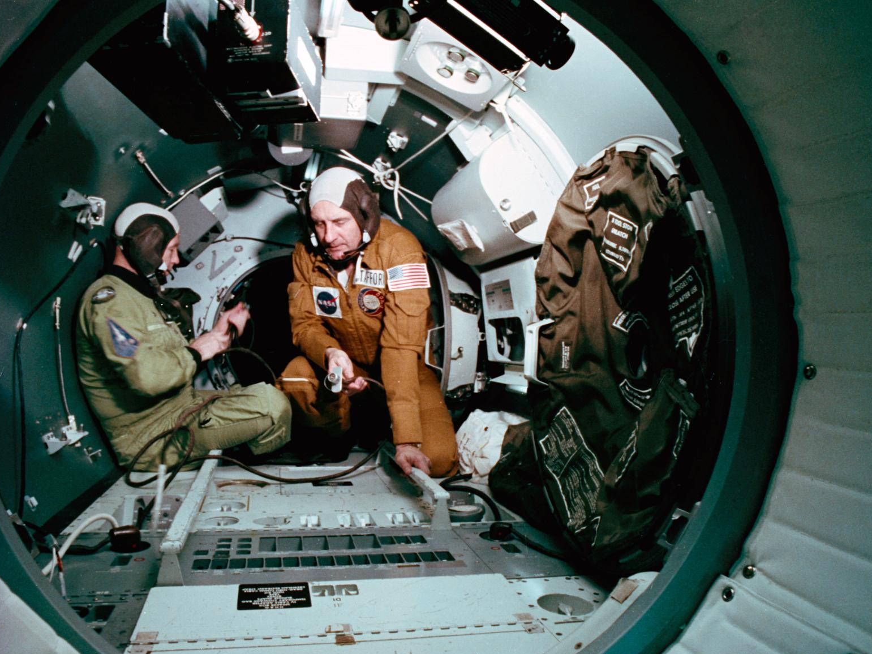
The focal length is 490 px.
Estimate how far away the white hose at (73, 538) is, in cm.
147.3
